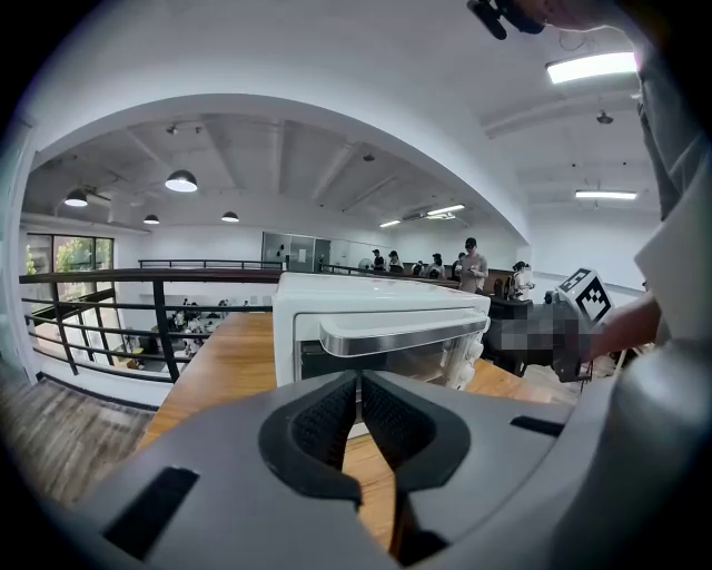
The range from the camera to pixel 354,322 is 0.19 m.
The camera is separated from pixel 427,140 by 1.28 m.
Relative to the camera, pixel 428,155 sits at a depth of 1.29 m.
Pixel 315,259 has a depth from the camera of 5.90 m.
